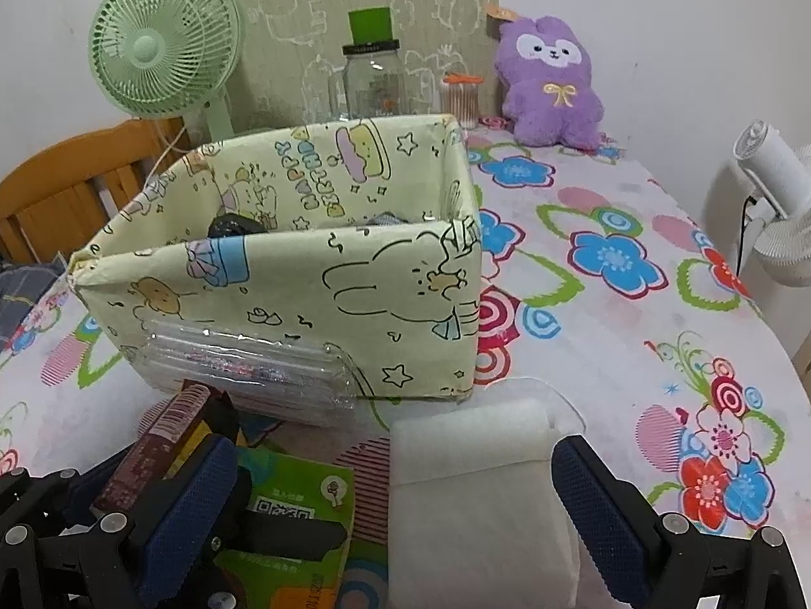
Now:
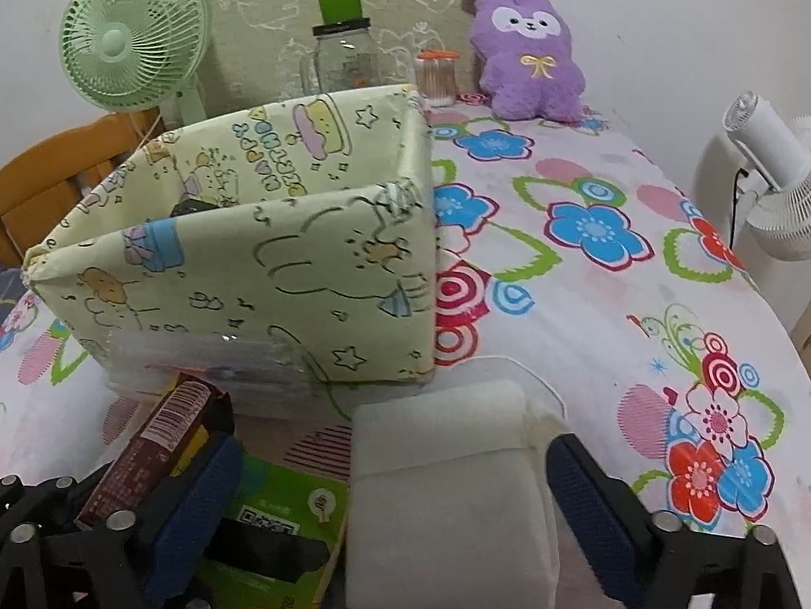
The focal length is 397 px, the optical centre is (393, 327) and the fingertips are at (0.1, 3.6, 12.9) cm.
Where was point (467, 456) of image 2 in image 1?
[497, 467]
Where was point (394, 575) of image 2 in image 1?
[430, 574]
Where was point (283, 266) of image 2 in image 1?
[348, 289]
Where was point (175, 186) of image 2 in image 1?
[213, 199]
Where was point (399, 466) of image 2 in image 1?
[436, 476]
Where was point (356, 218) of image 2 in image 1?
[424, 251]
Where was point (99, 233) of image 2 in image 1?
[153, 243]
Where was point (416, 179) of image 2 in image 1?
[474, 216]
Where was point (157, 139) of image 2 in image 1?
[197, 151]
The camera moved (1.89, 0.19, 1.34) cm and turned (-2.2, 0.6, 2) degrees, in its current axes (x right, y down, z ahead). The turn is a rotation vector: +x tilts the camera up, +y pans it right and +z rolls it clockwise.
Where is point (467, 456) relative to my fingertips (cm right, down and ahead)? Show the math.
Same point in image 1: (497, 467)
Lens distortion: too large to triangulate
Depth ≈ 13.0 cm
Right of the camera ≈ 2.5 cm
Down from the camera ≈ 4.4 cm
Offset = (right, down, depth) − fingertips = (2.5, 4.4, 13.0) − (0.1, 3.6, 12.9) = (2.4, 0.8, 0.1) cm
Between the fingers? maybe
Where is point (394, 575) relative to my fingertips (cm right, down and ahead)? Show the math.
Same point in image 1: (430, 574)
Lens distortion: too large to triangulate
Depth ≈ 10.9 cm
Right of the camera ≈ 0.0 cm
Down from the camera ≈ 7.9 cm
Offset = (right, down, depth) − fingertips = (0.0, 7.9, 10.9) − (0.1, 3.6, 12.9) = (-0.1, 4.3, -2.0) cm
Between the fingers? no
